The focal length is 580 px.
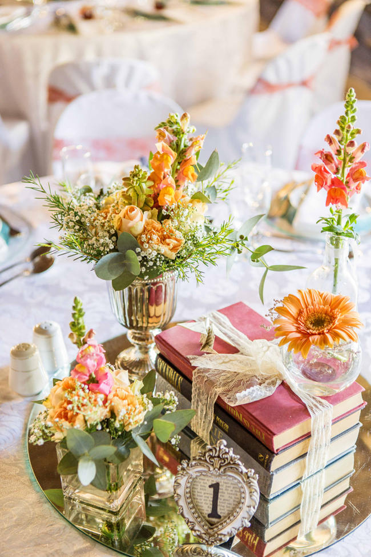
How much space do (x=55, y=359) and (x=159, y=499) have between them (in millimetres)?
384

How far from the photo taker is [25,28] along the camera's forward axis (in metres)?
3.41

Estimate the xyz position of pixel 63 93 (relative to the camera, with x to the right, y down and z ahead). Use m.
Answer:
(-0.58, -0.88, 2.76)

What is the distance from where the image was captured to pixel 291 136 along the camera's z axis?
340 cm

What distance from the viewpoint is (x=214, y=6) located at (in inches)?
156

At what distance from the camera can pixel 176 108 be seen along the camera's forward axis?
92.7 inches

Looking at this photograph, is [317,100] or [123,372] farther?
[317,100]

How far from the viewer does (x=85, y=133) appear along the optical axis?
2357mm

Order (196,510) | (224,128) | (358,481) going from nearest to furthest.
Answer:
1. (196,510)
2. (358,481)
3. (224,128)

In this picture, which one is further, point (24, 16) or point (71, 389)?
point (24, 16)

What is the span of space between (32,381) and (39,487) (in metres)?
0.23

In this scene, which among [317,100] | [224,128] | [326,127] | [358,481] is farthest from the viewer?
[317,100]

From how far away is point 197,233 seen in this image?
946 mm

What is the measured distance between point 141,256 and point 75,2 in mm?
3628

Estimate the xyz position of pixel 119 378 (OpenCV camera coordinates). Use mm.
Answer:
(-95, 143, 835)

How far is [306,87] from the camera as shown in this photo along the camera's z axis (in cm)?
308

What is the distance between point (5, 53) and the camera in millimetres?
3193

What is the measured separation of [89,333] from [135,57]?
2908 mm

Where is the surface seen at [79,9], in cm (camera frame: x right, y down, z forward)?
(-70, -177, 383)

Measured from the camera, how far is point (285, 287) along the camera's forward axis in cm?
144

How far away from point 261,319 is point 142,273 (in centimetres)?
24

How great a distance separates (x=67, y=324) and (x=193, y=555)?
66 cm
